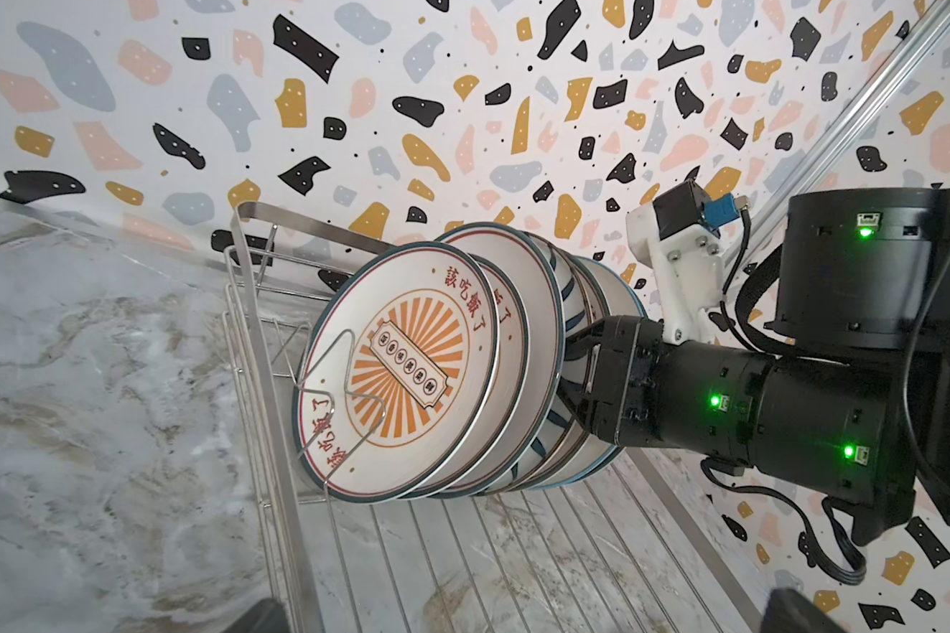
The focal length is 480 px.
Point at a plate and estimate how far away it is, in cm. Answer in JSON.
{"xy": [401, 344], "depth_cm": 35.4}
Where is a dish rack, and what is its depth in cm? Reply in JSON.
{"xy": [512, 625], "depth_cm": 36.3}
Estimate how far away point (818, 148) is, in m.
0.739
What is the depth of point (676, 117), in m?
0.615
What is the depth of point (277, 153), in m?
0.456
